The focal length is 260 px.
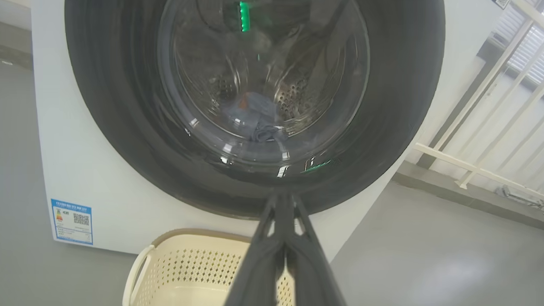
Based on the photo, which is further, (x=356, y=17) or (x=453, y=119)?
(x=453, y=119)

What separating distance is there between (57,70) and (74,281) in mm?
372

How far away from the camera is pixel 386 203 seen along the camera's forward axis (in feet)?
3.599

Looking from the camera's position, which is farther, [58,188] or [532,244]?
[532,244]

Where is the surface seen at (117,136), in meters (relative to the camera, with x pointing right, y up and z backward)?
(-0.209, 0.023, -0.357)

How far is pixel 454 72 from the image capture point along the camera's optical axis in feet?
1.190

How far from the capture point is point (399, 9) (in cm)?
28.9

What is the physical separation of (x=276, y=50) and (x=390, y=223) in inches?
34.44

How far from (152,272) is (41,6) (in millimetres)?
410

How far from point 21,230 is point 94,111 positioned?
377 millimetres

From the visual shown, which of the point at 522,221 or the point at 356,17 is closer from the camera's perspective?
the point at 356,17

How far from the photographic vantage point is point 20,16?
97.5cm

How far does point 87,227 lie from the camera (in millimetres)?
485

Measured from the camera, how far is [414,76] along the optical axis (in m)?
0.323

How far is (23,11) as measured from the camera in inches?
37.54

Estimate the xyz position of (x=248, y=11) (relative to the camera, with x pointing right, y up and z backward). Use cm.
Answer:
(-3.1, 19.0, -34.0)

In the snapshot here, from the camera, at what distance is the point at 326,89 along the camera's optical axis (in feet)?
1.271

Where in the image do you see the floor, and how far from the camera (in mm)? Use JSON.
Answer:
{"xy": [514, 259], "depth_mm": 1004}

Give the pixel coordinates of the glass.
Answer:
(255, 123)
